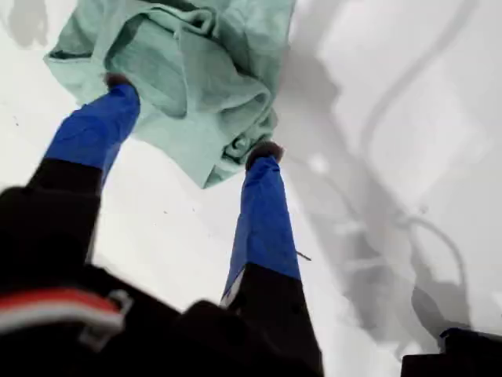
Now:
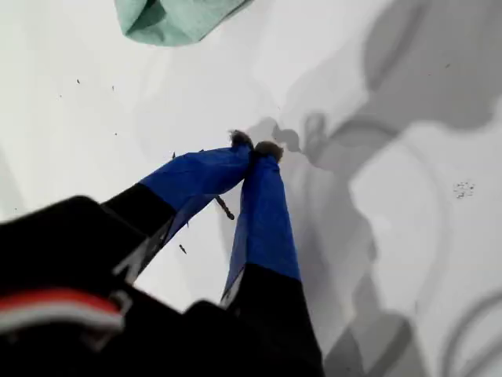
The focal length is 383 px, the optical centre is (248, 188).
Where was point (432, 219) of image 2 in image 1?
[435, 190]
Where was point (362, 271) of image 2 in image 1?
[412, 234]
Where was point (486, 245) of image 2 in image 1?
[469, 191]
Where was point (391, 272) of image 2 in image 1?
[428, 227]
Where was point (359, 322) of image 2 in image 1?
[425, 264]
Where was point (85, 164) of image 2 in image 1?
[206, 249]
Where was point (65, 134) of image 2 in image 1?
[183, 236]
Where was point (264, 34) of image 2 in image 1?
[297, 131]
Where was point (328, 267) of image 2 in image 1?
[392, 241]
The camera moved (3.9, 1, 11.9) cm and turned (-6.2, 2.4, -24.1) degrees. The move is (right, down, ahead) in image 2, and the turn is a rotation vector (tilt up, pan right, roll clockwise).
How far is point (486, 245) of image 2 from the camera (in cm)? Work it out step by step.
In image 1: (469, 191)
Lens distortion: small
Without the rotation = (469, 191) rotated by (6.2, -2.4, 24.1) degrees = (436, 235)
Parallax in x = 436 - 486 = -50 px
Pixels from centre = 436 - 248 = 188 px
Depth = (focal length · move right - pixels from centre · move ahead) / parallax = (383 · 3.9 - 188 · 11.9) / (-50) = (1493.7 - 2237.2) / (-50) = -743.5 / (-50) = 14.9 cm
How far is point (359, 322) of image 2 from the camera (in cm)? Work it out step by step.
In image 1: (425, 264)
Lens distortion: small
Without the rotation = (425, 264) rotated by (6.2, -2.4, 24.1) degrees = (366, 281)
Parallax in y = 281 - 322 = -41 px
Pixels from centre = 281 - 188 = 93 px
Depth = (focal length · move down - pixels from centre · move ahead) / parallax = (383 · 1 - 93 · 11.9) / (-41) = (383 - 1106.7) / (-41) = -723.7 / (-41) = 17.7 cm
